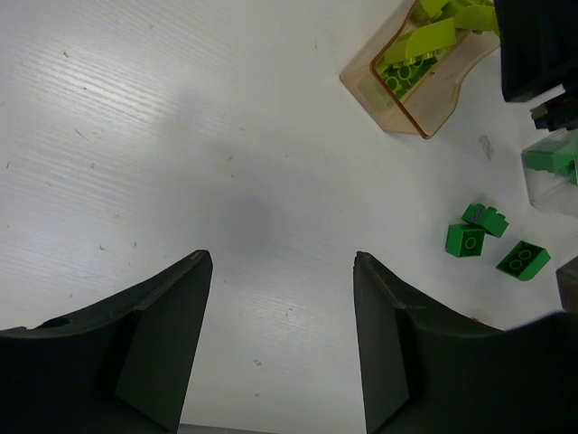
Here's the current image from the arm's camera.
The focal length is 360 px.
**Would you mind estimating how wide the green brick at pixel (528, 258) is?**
roughly 4.5 cm

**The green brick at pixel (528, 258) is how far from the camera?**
roughly 41.4 cm

